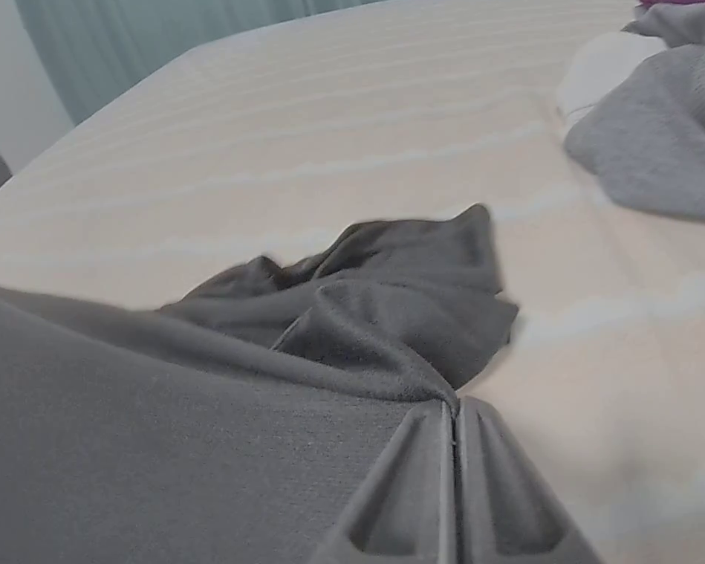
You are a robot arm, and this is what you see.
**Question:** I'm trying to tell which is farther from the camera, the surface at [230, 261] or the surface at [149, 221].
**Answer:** The surface at [149, 221]

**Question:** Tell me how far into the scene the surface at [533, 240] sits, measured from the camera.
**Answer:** 174 mm

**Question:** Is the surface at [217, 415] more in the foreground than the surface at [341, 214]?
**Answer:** Yes

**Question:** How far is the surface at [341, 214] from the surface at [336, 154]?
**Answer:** 79 mm

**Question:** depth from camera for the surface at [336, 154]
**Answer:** 291 mm

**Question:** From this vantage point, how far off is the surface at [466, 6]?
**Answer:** 602 mm

